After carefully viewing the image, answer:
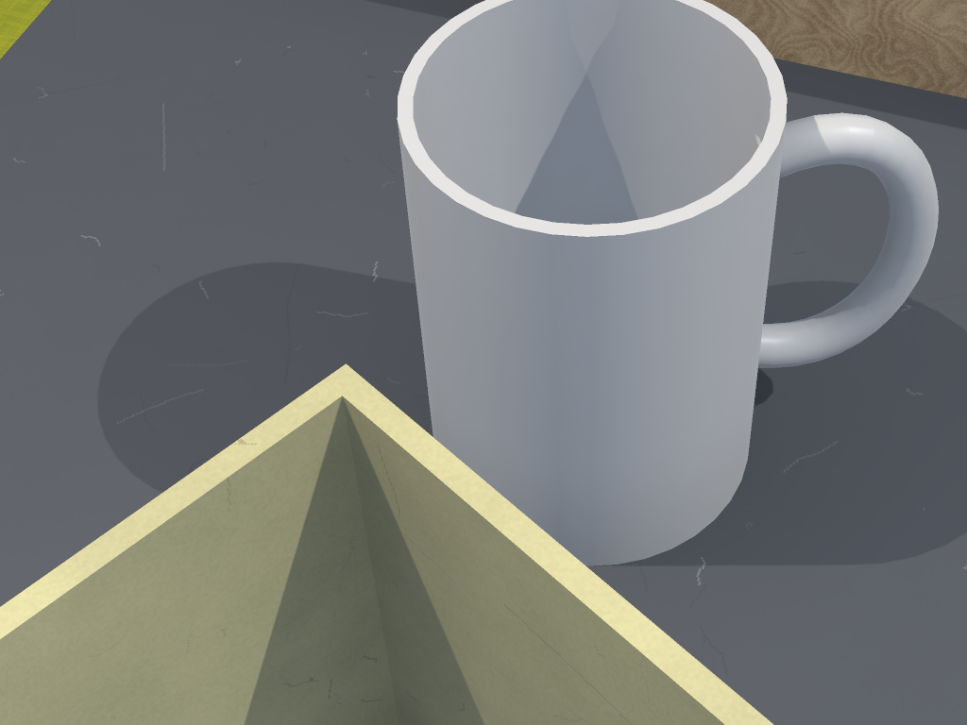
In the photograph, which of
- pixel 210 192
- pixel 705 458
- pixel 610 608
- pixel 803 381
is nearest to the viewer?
pixel 610 608

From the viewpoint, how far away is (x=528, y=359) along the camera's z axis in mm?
332

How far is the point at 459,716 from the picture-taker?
0.305 m

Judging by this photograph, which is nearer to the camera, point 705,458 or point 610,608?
point 610,608

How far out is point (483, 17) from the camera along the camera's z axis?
0.346 meters

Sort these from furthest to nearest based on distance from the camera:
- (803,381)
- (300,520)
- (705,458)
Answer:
(803,381) → (705,458) → (300,520)

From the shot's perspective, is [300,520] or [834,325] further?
[834,325]

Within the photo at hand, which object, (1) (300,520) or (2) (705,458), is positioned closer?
(1) (300,520)

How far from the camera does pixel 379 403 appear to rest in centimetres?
25.9

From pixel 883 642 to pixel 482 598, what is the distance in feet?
0.442

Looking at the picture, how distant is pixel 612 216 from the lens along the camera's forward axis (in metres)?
0.397

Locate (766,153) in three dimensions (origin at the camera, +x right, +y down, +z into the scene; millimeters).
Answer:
(51, -38, 314)

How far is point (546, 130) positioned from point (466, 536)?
145 mm

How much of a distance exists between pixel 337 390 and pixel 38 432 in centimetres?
17.5

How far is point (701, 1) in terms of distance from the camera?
34.4cm

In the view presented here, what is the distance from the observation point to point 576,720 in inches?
10.30

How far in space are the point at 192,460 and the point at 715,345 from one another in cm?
13.5

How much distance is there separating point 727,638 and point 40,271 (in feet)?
0.665

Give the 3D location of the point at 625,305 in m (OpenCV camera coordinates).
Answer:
(0.026, -0.010, 0.317)

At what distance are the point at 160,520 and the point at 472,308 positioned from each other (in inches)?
3.93

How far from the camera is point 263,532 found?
0.266 meters

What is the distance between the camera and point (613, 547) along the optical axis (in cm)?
37.6

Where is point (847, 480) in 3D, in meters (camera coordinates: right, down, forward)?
(0.083, 0.027, 0.393)
